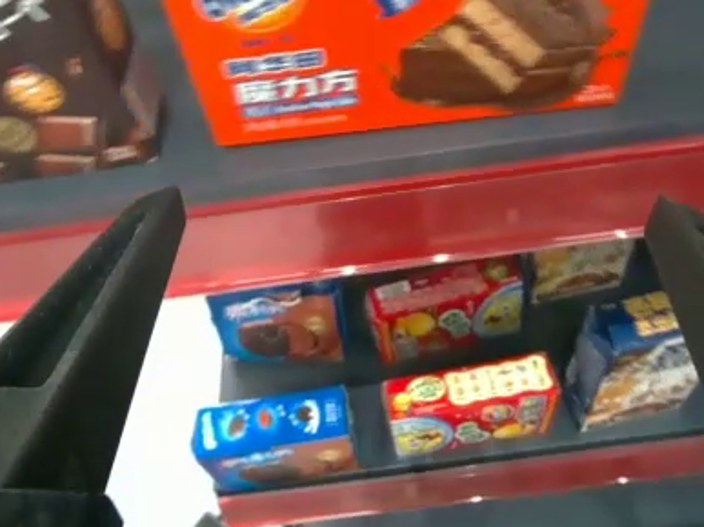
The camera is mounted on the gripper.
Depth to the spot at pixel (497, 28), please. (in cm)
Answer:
18.6
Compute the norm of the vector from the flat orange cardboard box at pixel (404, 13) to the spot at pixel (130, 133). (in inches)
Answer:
4.0
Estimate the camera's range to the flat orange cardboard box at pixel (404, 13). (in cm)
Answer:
18.0
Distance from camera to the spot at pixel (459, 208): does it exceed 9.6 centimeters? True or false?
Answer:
True.
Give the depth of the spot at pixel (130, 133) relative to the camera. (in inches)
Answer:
8.1
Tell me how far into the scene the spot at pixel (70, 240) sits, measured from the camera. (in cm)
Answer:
20.4
